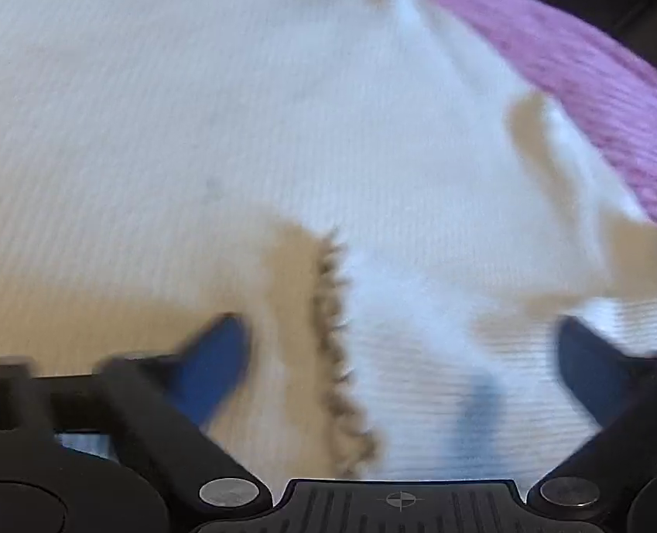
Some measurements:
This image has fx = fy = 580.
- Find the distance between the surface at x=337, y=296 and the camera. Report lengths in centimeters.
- 18.1cm.
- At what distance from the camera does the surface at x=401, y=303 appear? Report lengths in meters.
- 0.193m.
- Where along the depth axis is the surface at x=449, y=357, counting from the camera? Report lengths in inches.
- 7.6in.
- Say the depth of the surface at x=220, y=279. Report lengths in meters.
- 0.164m.
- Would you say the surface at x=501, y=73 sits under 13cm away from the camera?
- No.
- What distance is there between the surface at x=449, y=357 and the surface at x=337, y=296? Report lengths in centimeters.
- 4.5cm.
